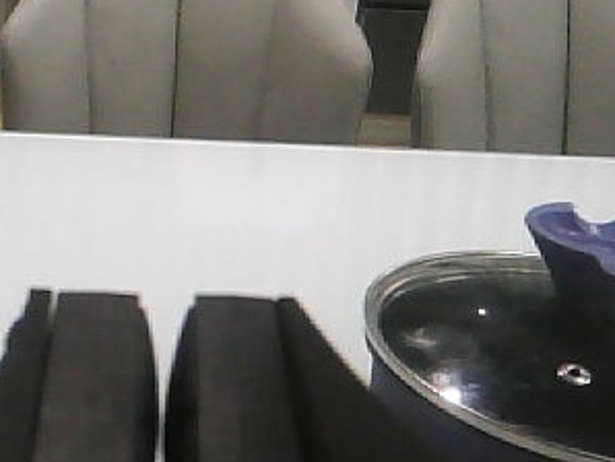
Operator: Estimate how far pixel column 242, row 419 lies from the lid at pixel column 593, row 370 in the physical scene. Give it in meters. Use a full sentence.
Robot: Measured in 3D, the distance from the lid at pixel column 593, row 370 to pixel column 242, row 419 is 0.302 m.
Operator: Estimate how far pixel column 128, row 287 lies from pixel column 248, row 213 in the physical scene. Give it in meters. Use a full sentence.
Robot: Measured in 3D, the distance from pixel column 248, row 213 to pixel column 128, row 287 is 0.166 m.
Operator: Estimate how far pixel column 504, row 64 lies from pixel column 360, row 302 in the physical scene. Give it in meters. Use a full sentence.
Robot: Measured in 3D, the distance from pixel column 360, row 302 to pixel column 504, row 64 is 0.840 m.
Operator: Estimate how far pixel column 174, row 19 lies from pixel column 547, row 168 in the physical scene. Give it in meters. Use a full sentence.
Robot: Measured in 3D, the distance from pixel column 547, row 168 to pixel column 174, row 19 is 0.640 m.
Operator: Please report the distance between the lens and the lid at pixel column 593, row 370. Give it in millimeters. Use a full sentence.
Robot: The lid at pixel column 593, row 370 appears at a camera distance of 381 mm.
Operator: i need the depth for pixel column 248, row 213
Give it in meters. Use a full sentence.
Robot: In camera coordinates, pixel column 248, row 213 has a depth of 0.764 m.
